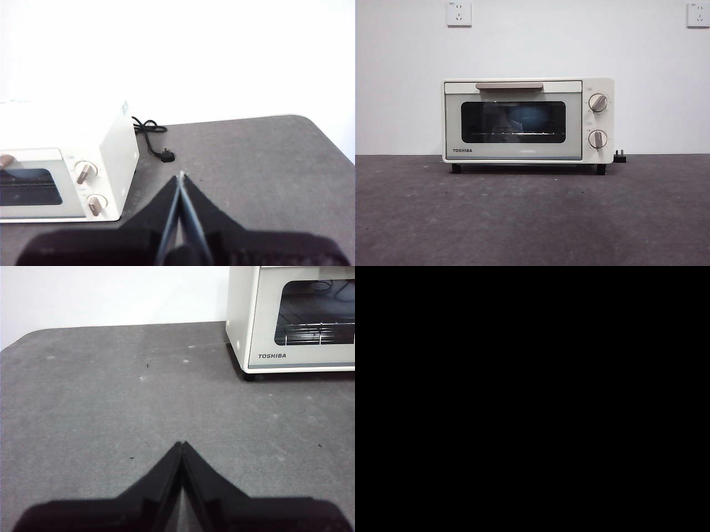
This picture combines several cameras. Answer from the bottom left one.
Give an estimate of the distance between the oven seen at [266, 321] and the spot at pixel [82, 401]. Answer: about 29.5 cm
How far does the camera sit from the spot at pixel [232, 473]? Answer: about 26.4 cm
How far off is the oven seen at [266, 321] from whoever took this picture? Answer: about 35.2 cm
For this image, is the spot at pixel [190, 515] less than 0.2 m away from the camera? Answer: yes
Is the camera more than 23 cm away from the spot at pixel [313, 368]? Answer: yes
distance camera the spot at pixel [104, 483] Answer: about 25.8 cm
